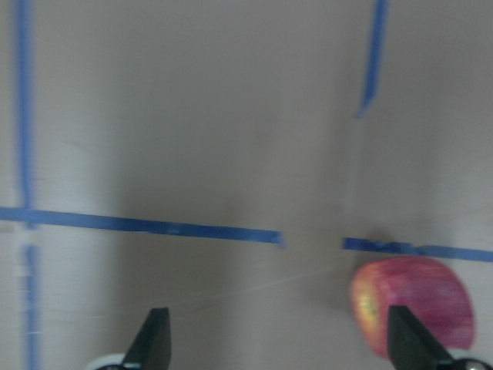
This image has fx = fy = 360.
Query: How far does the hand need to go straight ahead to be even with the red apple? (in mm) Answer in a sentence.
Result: It's 112 mm.
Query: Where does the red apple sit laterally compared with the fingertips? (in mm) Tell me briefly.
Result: Probably 117 mm right.
